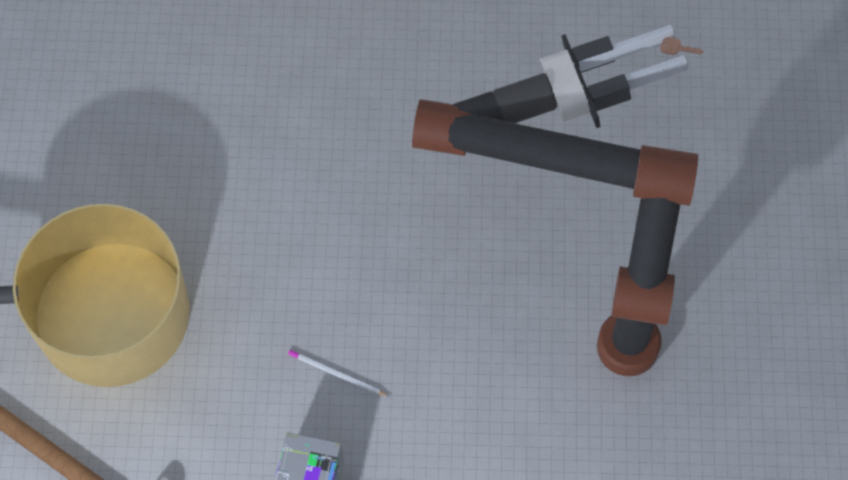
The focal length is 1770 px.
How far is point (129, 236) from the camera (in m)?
2.23
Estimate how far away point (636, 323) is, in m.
2.06
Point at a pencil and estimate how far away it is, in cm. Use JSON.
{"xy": [336, 373], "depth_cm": 218.9}
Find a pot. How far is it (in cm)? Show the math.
Position in the image: (101, 294)
Endpoints: (45, 224), (164, 363)
Apparent size = sqrt((164 - 45)**2 + (363 - 224)**2) = 183 px
Real size ~ 22.4 cm
Distance = focal length * real size / apparent size = 1770 * 22.4 / 183 = 216.7 cm
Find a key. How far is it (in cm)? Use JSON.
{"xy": [676, 46], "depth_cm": 211.6}
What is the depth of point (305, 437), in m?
2.08
